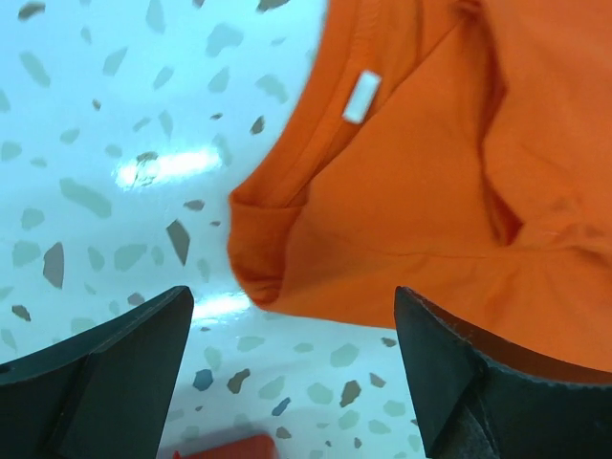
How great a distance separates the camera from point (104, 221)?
213 millimetres

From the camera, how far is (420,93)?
0.21m

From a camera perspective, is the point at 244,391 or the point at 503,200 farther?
the point at 244,391

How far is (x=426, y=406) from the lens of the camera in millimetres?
108

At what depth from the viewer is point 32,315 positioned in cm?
22.1

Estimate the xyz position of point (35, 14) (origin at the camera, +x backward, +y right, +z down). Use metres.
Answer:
(-0.191, -0.143, -0.113)

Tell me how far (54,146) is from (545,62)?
280 mm

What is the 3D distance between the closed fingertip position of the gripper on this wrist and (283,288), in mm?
58

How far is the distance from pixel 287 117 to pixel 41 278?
172 mm

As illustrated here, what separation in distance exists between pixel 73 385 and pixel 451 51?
0.22m

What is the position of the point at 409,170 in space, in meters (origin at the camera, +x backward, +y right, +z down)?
(-0.213, 0.056, -0.035)

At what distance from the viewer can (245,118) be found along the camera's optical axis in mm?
209

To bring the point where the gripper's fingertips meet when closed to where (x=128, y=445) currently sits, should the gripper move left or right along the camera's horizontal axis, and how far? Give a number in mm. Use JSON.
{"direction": "left", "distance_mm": 39}

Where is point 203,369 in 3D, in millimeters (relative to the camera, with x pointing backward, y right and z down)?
(-235, -69, 87)

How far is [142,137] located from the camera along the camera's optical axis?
0.21 meters

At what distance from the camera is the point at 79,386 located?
74mm

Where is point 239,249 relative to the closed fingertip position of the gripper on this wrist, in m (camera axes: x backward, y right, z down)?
(-0.061, -0.033, -0.015)

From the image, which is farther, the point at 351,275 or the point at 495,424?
the point at 351,275

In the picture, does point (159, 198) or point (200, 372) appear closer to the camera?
point (159, 198)

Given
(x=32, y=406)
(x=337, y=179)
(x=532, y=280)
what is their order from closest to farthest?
(x=32, y=406) < (x=337, y=179) < (x=532, y=280)

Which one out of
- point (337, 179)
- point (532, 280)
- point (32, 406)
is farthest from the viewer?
point (532, 280)

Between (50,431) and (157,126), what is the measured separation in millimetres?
173

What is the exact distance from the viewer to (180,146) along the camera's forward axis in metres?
0.21

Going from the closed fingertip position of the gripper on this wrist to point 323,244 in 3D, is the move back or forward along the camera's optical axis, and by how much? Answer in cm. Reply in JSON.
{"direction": "forward", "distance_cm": 5.9}

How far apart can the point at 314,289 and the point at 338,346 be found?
0.05 meters

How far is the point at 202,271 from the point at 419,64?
0.564ft

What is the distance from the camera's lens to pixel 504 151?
8.53 inches
